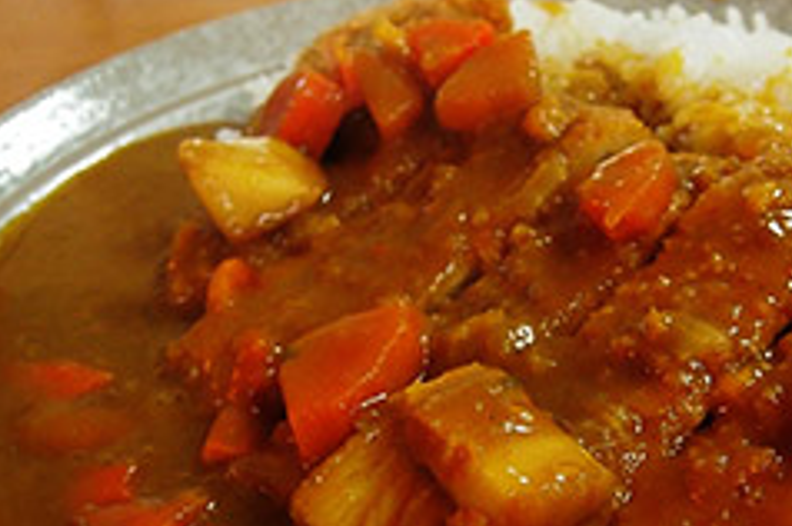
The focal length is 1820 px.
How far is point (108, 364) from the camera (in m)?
0.340
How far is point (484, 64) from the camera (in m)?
0.358
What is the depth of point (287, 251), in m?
0.357
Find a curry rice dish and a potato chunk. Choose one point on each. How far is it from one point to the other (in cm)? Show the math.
Curry rice dish: pixel (577, 401), depth ≈ 30.1 cm
Potato chunk: pixel (500, 457), depth ≈ 28.6 cm
Offset across the image ≈ 1.5 cm
Depth offset = 30.1 - 28.6 = 1.5 cm
Total distance = √(offset across the image² + depth offset²) = √(1.5² + 1.5²) = 2.1 cm
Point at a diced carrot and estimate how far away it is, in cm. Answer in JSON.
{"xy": [347, 371], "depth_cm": 31.1}
